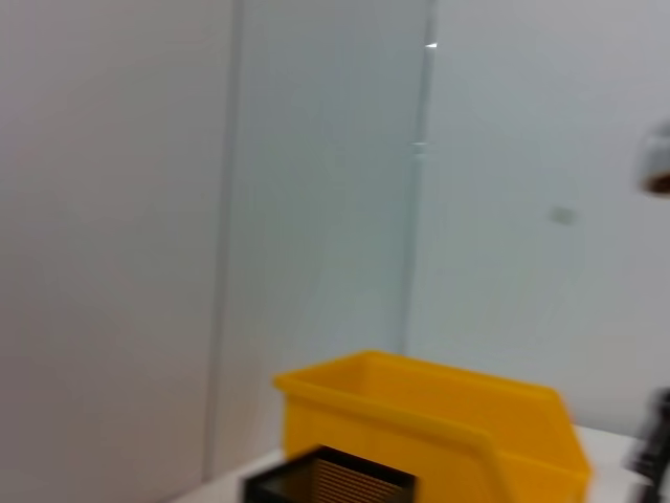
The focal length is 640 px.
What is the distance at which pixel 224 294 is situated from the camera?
1.902 ft

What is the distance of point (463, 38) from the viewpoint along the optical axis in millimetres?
886

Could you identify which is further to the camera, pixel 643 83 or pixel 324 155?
pixel 643 83

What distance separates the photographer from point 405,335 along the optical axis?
0.943 metres

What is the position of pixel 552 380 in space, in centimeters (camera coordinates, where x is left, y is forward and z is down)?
(-29.7, 85.2, 16.8)

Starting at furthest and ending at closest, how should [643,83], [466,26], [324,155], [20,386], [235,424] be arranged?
[466,26] > [643,83] > [324,155] > [235,424] > [20,386]

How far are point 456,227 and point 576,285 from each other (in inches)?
6.87

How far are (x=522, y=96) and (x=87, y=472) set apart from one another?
68.4cm

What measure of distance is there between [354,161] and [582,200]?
0.305 m

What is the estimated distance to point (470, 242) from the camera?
0.894 metres

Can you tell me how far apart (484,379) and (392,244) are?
34.1cm

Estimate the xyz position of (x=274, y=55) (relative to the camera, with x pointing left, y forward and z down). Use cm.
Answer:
(5.0, 60.0, -18.7)

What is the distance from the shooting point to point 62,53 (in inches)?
16.31

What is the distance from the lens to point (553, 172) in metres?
0.837

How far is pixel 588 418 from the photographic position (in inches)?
32.75

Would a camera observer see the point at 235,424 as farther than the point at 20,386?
Yes

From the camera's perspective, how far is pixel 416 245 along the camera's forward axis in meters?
0.933
